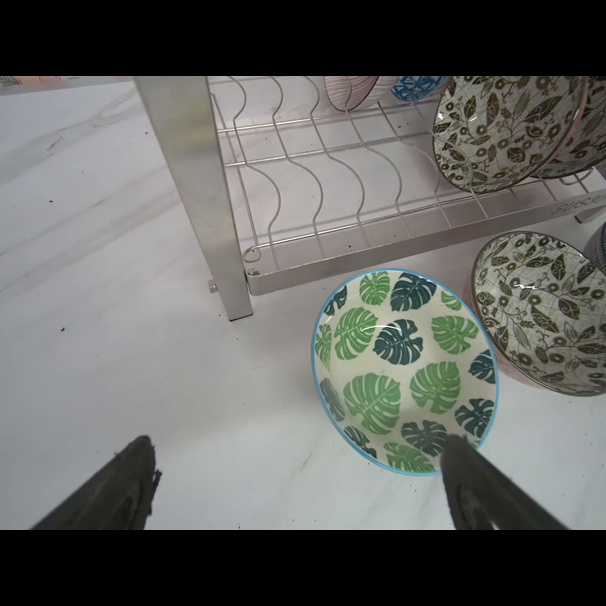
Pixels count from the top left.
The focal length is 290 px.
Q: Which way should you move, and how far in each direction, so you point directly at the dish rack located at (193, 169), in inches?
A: 1.5 inches left, 3.0 inches up
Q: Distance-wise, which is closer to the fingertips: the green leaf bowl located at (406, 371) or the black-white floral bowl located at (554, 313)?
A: the green leaf bowl
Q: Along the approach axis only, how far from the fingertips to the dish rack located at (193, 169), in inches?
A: 2.2 inches
